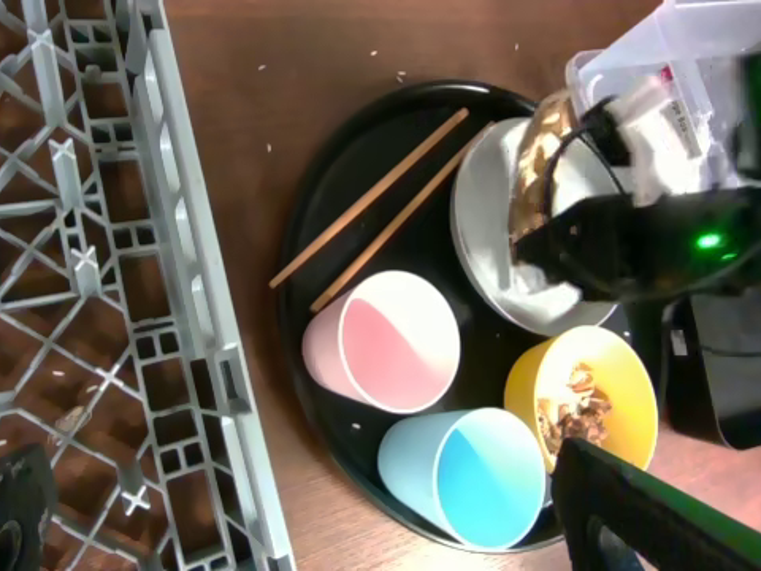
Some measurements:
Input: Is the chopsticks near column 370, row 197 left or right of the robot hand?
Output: right
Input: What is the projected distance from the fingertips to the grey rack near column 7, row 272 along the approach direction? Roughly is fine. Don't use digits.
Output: nineteen centimetres
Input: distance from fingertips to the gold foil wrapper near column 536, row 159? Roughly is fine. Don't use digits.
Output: thirty-two centimetres
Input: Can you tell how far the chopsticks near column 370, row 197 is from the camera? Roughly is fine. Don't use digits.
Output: thirty-eight centimetres
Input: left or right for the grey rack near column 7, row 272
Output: left
